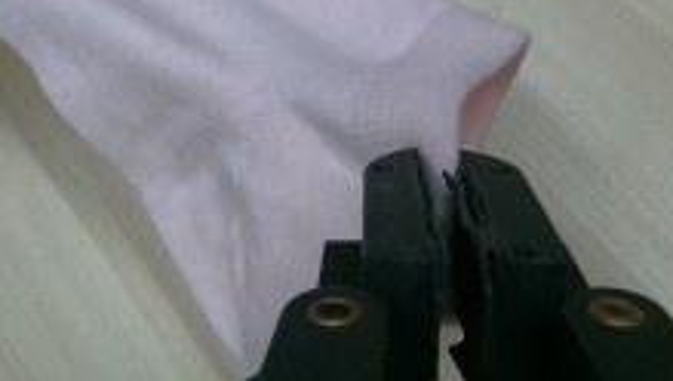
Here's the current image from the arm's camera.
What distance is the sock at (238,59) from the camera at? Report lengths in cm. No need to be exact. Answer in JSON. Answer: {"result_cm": 11}
